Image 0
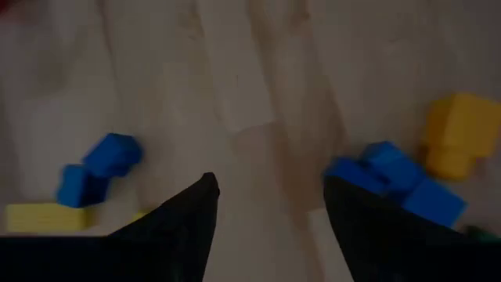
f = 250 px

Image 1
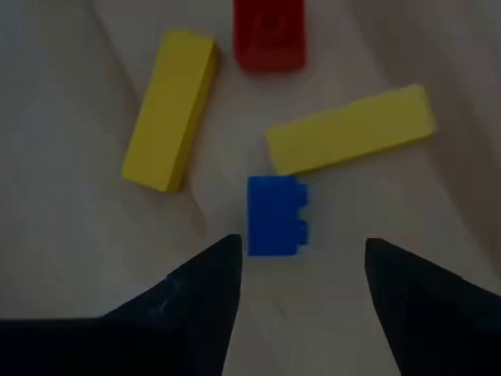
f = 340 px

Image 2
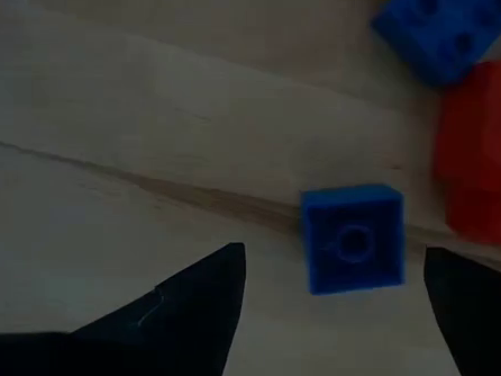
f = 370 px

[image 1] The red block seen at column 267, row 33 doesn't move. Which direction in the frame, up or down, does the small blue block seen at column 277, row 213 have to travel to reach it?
up
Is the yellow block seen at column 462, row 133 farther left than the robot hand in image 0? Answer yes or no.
no
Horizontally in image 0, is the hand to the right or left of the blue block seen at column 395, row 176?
left
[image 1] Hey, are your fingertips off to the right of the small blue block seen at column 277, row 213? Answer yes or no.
yes
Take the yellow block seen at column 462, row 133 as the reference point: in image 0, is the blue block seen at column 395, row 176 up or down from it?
down
